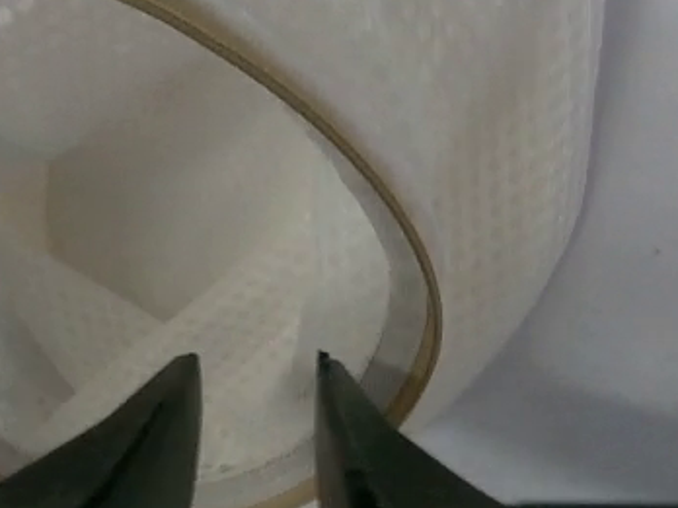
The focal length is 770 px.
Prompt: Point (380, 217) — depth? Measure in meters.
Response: Close to 0.122 meters.

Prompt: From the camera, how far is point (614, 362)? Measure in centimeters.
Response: 18.8 centimeters or so.

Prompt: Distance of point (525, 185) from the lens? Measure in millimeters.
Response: Around 144 millimeters.

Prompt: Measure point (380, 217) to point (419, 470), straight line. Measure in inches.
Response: I'd say 1.7 inches.

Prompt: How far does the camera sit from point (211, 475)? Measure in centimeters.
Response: Somewhere near 15.8 centimeters.

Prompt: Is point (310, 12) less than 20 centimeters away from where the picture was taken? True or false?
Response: True

